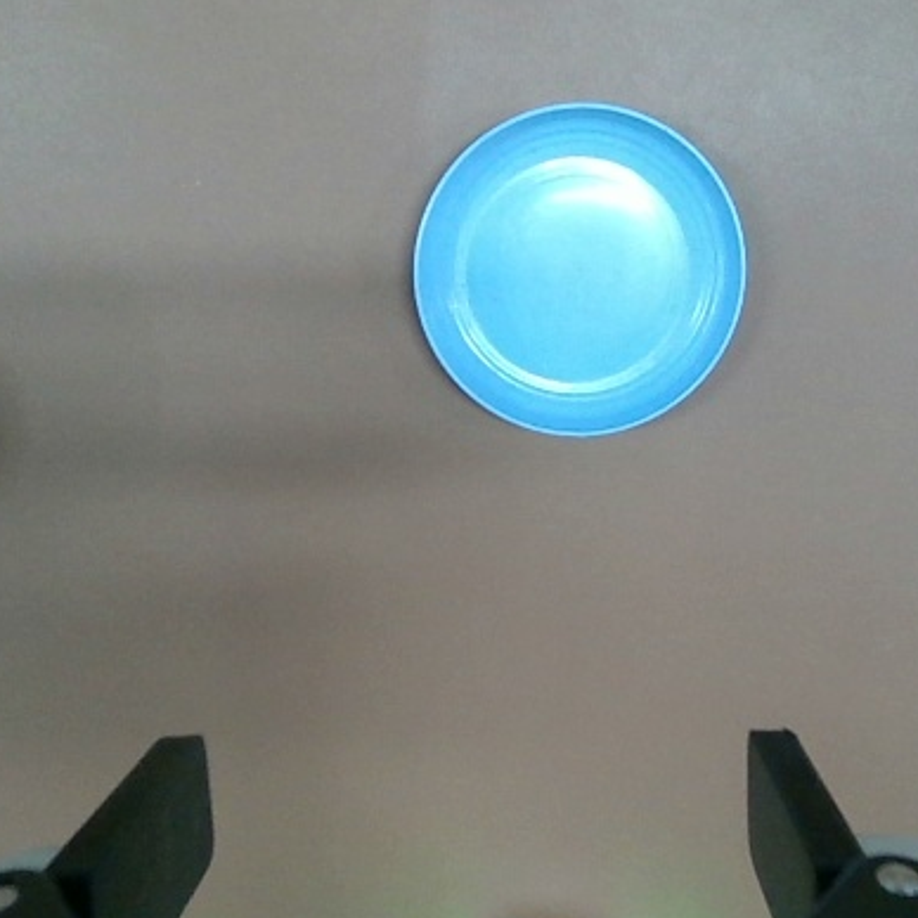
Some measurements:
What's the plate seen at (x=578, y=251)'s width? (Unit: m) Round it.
0.20 m

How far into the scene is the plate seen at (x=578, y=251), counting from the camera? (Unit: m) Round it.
0.56 m

